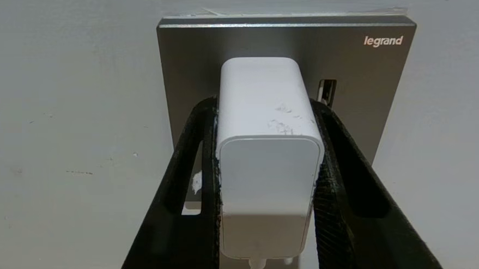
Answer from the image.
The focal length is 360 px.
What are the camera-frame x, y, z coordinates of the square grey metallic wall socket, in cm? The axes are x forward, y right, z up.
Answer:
(13.2, 4.3, 2.8)
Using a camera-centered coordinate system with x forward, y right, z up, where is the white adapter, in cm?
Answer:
(9.5, 1.0, -0.3)
